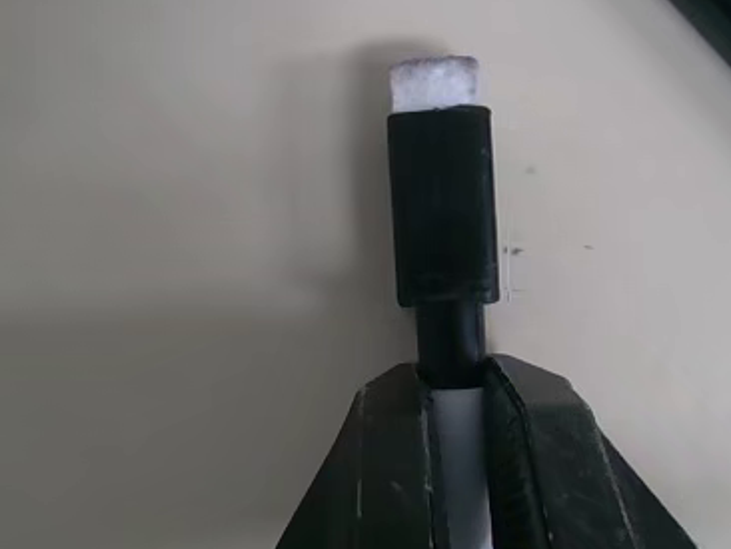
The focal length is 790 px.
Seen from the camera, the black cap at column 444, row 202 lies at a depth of 93 mm.
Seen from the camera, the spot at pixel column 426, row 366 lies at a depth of 93 mm.
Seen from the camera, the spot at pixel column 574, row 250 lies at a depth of 103 mm.
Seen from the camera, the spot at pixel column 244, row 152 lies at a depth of 103 mm.
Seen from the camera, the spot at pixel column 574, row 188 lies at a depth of 103 mm.
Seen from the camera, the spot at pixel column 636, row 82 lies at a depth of 104 mm.
